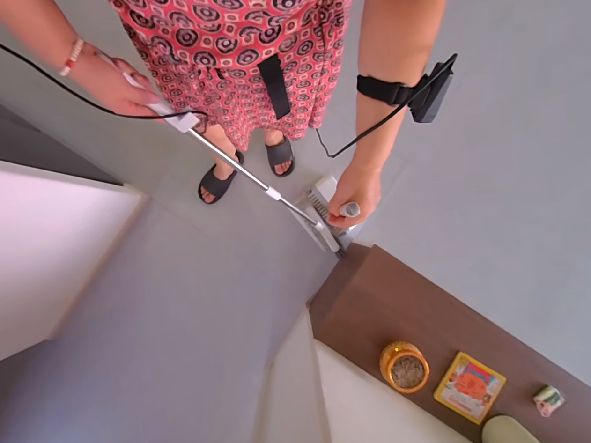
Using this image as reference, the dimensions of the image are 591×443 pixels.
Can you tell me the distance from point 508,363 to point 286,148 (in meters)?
1.235

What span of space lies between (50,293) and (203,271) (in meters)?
0.766

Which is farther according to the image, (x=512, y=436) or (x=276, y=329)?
(x=276, y=329)

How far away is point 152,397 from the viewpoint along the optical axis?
161.1cm

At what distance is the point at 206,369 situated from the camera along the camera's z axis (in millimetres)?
1817

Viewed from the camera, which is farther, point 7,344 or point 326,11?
point 7,344

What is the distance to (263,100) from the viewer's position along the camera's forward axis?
0.512 metres

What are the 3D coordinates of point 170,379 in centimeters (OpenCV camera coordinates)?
(-74.4, 94.3, 168.4)

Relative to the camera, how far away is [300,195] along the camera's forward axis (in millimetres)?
1260

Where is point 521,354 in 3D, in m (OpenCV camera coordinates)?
(0.842, 0.497, 1.053)

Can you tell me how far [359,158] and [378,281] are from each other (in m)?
0.680

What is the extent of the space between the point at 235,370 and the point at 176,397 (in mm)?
367

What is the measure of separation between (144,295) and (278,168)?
3.664 ft

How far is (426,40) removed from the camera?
32.8cm

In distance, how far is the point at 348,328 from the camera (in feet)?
3.272

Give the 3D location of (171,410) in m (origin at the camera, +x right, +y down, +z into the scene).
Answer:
(-0.720, 1.100, 1.640)

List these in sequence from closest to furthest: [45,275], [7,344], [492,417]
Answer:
[492,417], [7,344], [45,275]

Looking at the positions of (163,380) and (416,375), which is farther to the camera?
(163,380)

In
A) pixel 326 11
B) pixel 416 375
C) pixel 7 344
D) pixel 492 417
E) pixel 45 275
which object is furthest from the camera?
pixel 45 275

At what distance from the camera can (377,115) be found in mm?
380

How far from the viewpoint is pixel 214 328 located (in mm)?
1894

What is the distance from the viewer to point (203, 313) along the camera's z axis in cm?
187.5

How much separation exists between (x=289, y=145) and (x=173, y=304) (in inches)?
48.86
